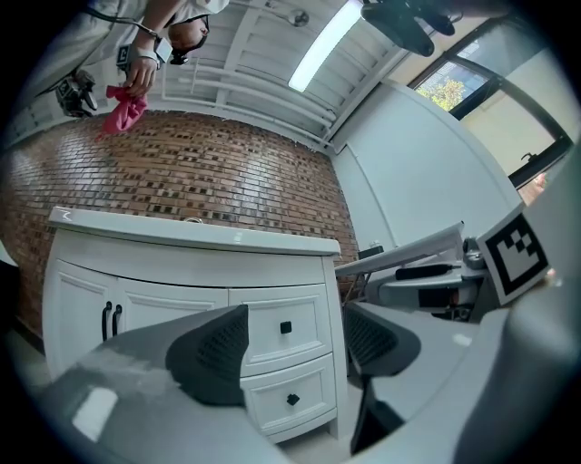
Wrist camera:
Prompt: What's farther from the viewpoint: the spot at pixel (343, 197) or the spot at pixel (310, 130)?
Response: The spot at pixel (310, 130).

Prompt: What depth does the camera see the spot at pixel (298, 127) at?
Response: 1.84 meters.

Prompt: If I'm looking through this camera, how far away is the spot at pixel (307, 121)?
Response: 1.77 meters.

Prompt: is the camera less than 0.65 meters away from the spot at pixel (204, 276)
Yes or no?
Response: Yes.

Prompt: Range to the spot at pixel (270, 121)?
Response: 1.53 meters.

